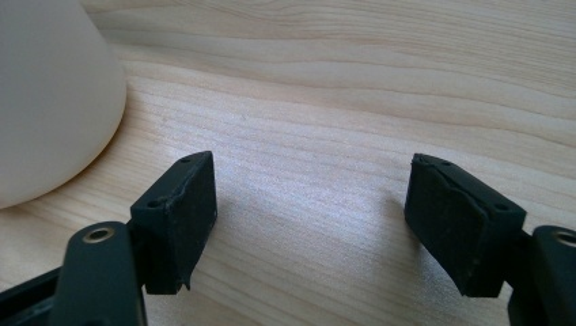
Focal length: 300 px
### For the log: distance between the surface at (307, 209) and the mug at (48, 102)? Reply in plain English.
The real-world distance between the surface at (307, 209) and the mug at (48, 102) is approximately 8.8 cm.

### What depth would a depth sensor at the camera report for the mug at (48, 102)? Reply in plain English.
The depth of the mug at (48, 102) is 8.7 cm.

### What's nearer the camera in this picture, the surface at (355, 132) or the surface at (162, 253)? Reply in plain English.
In the comparison between the surface at (355, 132) and the surface at (162, 253), the closer to the camera is the surface at (162, 253).

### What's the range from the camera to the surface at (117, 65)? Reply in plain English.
The camera is separated from the surface at (117, 65) by 12.1 cm.

